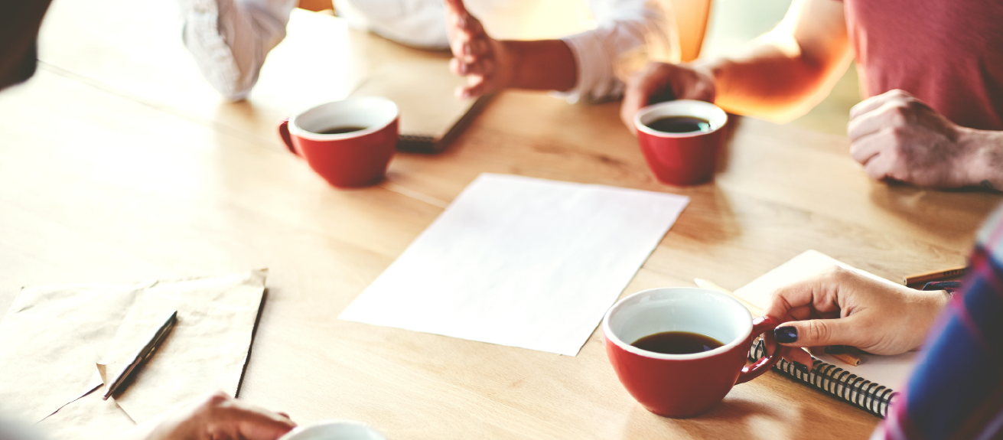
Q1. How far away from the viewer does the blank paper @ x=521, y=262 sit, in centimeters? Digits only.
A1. 78.7

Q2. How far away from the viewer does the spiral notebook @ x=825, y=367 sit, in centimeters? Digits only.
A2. 60.8

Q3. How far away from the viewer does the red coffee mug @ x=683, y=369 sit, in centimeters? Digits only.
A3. 55.8

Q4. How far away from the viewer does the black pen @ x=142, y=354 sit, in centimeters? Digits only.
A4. 67.8

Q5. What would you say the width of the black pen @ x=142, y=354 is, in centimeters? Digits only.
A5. 0.8

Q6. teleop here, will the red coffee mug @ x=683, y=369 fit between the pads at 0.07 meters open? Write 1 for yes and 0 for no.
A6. 0

